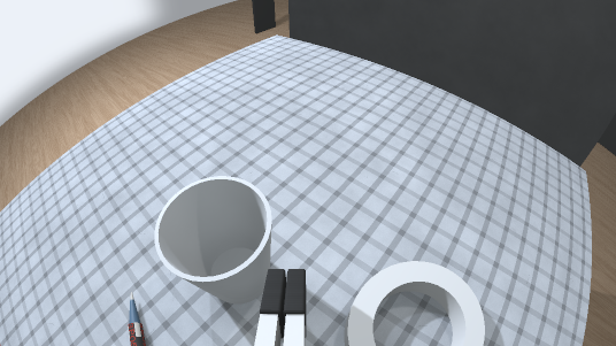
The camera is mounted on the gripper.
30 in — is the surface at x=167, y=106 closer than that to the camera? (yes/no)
yes
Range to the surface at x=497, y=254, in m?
about 0.229 m
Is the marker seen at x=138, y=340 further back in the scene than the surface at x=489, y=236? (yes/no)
no
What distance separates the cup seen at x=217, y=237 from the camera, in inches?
about 8.8 in
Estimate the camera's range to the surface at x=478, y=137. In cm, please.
about 35.8 cm
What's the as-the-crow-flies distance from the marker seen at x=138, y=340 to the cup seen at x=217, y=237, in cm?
about 11.7 cm
